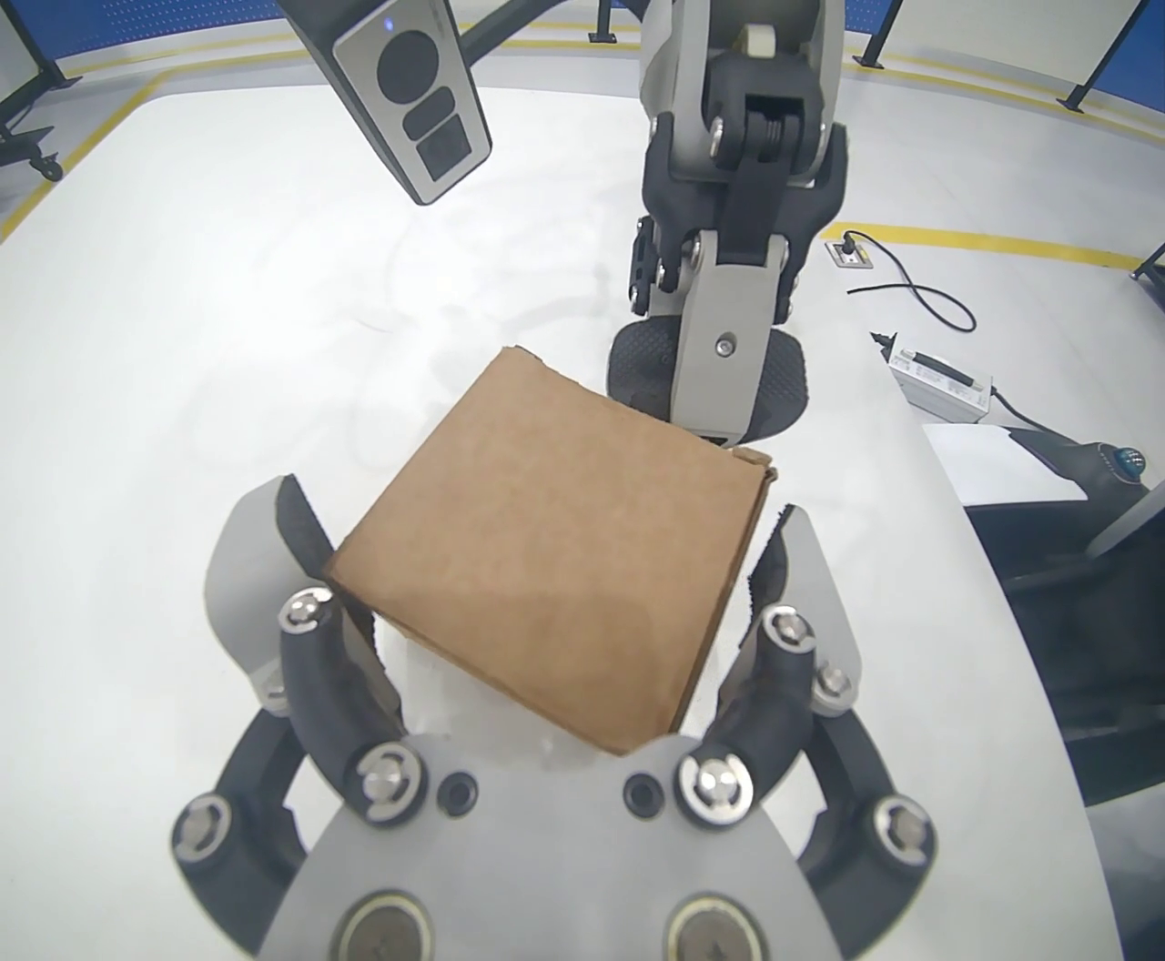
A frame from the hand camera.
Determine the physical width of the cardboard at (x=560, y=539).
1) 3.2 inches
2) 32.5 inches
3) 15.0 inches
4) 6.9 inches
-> 1
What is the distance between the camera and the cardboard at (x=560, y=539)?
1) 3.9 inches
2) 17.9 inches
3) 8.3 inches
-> 1
